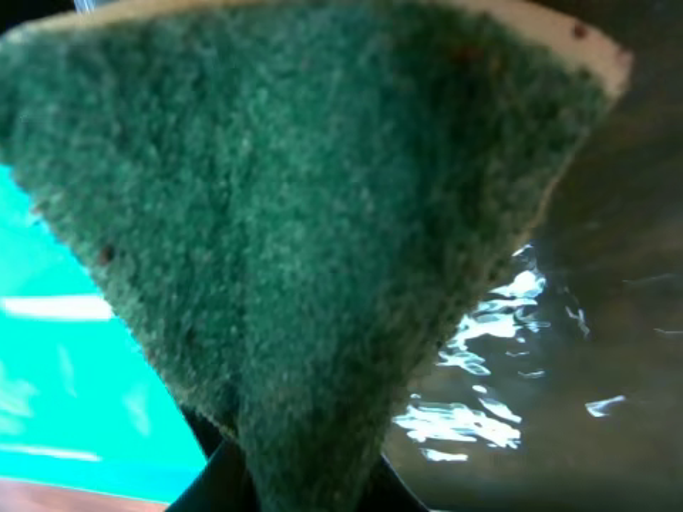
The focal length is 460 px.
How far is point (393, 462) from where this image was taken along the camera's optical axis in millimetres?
204

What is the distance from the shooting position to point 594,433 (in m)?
0.17

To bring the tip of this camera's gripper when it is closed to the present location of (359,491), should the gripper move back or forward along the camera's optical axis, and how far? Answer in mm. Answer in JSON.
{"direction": "back", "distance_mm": 35}

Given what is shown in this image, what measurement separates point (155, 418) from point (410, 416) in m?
0.14

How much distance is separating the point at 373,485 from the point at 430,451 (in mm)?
147

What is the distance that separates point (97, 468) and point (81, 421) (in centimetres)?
4.0

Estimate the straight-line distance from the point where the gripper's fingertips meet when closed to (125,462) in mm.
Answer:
231

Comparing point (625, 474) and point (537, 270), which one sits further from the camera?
point (625, 474)

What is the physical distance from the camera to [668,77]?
11.2 centimetres

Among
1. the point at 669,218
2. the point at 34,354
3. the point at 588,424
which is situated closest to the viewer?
the point at 669,218

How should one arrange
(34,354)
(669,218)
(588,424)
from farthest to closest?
(34,354) → (588,424) → (669,218)

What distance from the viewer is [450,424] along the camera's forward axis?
184 millimetres

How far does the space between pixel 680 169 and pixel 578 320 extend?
0.05 m

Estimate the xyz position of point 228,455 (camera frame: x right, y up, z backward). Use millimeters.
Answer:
(-17, -30, -67)

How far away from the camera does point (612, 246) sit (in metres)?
0.13

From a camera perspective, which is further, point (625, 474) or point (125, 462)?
point (125, 462)

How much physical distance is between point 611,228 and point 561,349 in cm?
4.4

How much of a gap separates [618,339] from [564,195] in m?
0.05

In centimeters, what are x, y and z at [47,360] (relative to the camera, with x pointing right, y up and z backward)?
(-15.9, -5.7, -23.4)

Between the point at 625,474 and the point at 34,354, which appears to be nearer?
the point at 625,474

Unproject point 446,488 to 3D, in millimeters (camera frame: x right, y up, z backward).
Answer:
(44, -100, -203)

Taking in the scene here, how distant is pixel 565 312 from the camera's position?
148 millimetres

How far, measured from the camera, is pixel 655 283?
137mm

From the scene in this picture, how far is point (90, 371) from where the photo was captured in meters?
0.23

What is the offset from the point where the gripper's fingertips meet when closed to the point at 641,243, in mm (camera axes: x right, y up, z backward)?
(90, 38, -38)

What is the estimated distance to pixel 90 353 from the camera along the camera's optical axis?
8.71 inches

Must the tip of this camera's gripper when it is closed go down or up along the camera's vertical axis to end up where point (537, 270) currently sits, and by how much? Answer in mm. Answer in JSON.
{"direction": "up", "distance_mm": 30}
